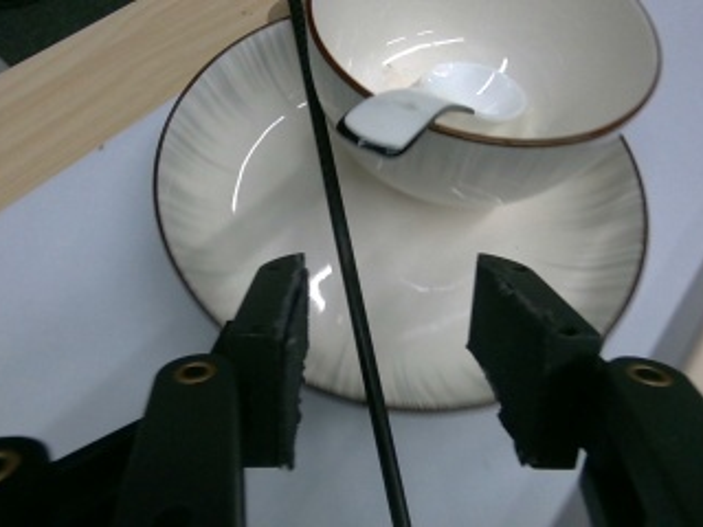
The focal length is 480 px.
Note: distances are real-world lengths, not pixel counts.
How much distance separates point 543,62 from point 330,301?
129 mm

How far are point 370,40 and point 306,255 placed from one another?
0.085 metres

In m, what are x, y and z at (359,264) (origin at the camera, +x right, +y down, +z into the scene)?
(0.003, 0.000, 0.185)

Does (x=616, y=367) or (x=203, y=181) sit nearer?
(x=616, y=367)

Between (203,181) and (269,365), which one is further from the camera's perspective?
(203,181)

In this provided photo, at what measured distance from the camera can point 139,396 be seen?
16.5 cm

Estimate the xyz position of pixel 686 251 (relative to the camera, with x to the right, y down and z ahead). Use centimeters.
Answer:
(14.8, -0.5, 20.9)

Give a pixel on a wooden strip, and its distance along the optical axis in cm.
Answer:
[16,141], 23.2 cm

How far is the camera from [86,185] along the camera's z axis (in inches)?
7.85

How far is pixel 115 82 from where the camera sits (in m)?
0.253

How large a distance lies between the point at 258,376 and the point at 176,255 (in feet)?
0.312

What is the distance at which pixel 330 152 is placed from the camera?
208 mm

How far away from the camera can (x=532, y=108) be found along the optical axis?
0.641 feet

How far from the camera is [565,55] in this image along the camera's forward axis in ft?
0.612

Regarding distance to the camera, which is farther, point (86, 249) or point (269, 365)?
point (86, 249)

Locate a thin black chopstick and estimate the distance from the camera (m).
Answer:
(350, 273), 0.183 m

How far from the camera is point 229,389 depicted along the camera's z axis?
0.065m

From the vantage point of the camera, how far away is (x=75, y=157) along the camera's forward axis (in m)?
0.232

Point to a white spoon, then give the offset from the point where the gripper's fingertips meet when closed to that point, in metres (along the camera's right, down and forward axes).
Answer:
(422, 104), offset (0.009, -0.048, 0.008)

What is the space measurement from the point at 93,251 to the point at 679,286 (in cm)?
24.2
